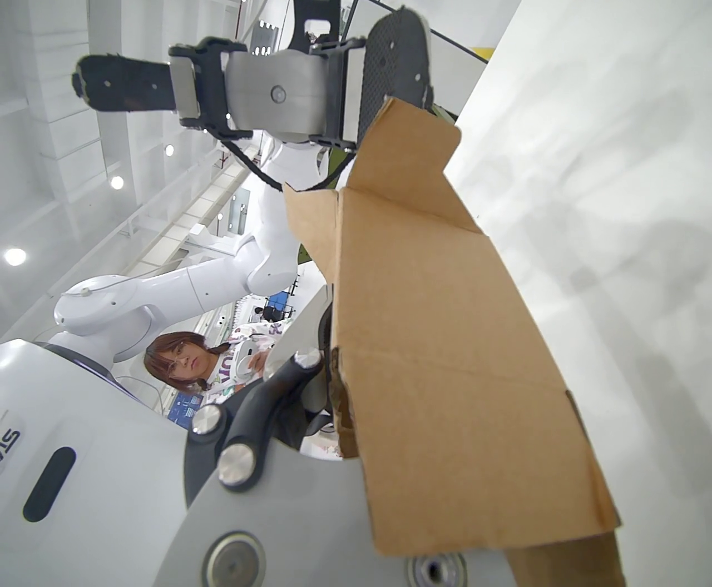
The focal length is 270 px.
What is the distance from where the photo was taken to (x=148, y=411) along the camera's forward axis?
352mm

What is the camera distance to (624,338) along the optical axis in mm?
162

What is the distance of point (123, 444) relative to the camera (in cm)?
29.1

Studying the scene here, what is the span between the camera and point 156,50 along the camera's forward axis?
12.837 feet

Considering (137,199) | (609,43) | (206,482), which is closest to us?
(206,482)

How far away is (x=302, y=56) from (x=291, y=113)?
0.092ft

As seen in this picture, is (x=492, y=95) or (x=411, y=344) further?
(x=492, y=95)

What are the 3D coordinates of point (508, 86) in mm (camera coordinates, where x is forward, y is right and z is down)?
(335, 214, -254)

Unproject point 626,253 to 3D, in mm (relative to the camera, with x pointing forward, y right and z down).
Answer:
(173, 197, -17)

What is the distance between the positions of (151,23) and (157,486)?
591.8cm

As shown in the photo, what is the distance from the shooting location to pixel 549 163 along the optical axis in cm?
25.2

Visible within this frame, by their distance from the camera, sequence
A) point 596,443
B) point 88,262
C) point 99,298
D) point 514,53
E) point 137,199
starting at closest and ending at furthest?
1. point 596,443
2. point 514,53
3. point 99,298
4. point 88,262
5. point 137,199

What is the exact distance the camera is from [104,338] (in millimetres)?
388

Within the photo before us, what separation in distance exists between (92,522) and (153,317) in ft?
0.936

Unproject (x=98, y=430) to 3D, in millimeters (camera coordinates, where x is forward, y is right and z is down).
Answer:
(278, -283, 174)

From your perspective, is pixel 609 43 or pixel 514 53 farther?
pixel 514 53

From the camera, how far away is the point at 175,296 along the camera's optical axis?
43.7 centimetres

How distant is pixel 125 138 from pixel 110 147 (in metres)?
0.269

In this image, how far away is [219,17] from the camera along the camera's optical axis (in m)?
4.796

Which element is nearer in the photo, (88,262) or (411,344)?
(411,344)

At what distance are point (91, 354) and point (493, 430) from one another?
0.514 metres

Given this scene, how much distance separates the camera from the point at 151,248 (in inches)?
207.29

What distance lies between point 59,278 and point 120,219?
4.520 ft
